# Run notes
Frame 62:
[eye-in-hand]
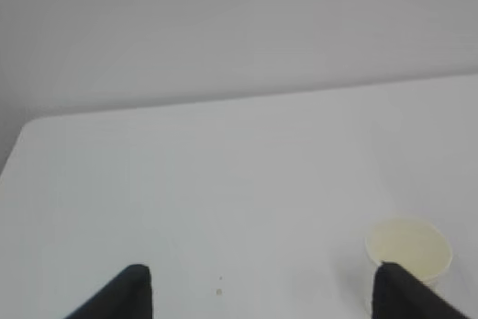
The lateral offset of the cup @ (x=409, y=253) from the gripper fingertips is 14.4 centimeters right.
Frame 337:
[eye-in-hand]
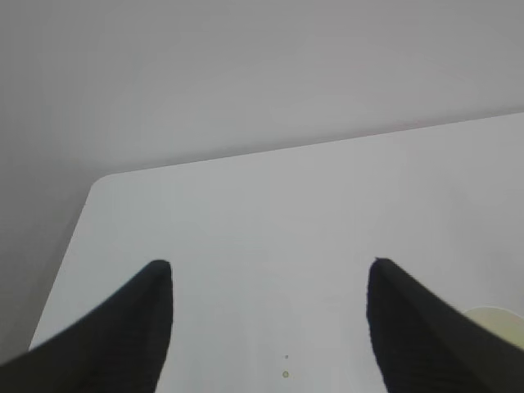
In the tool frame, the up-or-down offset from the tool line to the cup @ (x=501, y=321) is 15.1 centimeters down.
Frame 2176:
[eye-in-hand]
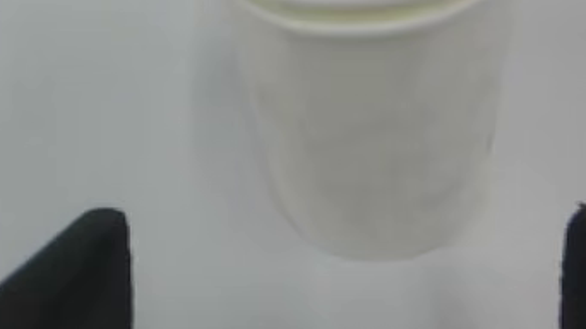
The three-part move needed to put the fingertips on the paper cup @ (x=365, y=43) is 0.3 centimeters right, 2.8 centimeters up and 2.8 centimeters forward.
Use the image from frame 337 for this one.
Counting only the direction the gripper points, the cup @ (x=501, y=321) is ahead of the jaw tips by 17.5 centimeters.
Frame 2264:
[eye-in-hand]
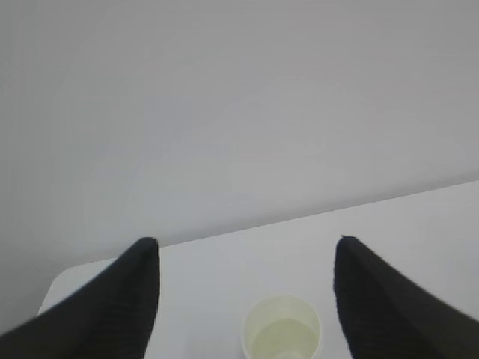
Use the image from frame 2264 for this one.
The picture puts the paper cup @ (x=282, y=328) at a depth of 34.0 centimeters.
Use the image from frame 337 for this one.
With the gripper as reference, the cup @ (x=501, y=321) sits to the right.
